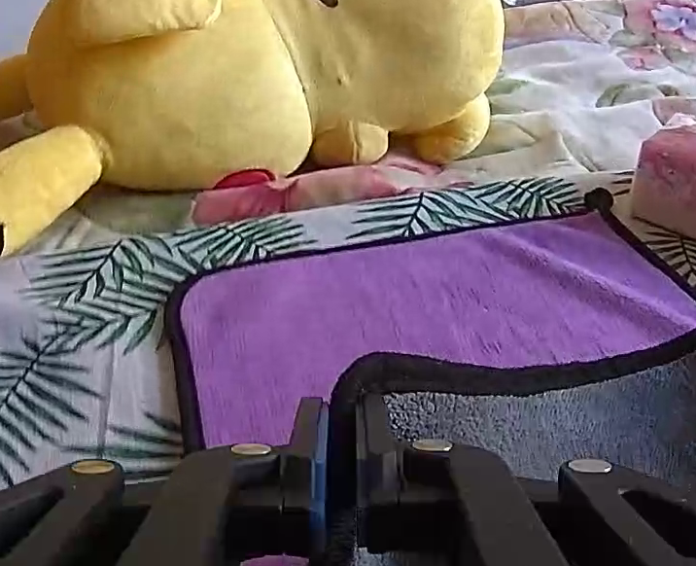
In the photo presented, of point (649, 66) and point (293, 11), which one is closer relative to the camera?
point (293, 11)

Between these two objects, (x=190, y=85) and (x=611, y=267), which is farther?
(x=190, y=85)

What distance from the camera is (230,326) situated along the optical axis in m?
0.36

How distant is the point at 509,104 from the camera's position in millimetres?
679

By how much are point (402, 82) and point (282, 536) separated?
49.3 cm

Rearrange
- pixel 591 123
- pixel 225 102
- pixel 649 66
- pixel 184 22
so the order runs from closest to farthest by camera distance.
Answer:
pixel 184 22
pixel 225 102
pixel 591 123
pixel 649 66

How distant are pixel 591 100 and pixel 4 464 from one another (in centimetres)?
64.4

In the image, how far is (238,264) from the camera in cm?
41.3

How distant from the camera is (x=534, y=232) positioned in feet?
1.44

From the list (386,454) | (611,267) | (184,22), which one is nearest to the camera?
(386,454)

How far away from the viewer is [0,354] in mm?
345

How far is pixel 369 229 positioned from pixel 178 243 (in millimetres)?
118

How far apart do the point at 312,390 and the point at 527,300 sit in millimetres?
133

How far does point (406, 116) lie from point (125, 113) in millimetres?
224

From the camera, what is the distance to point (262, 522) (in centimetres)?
9.5

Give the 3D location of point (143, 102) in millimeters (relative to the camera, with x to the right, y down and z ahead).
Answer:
(-140, -122, 471)

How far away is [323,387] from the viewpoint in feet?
1.07

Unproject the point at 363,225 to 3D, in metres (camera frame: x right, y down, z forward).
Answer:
(0.009, -0.036, 0.453)

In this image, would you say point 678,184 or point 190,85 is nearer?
point 678,184

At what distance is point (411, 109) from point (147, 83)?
21.3 centimetres

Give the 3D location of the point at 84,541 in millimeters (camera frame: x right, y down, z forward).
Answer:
(-31, 31, 78)

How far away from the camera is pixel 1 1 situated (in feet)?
4.33

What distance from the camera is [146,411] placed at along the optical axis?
31.6cm
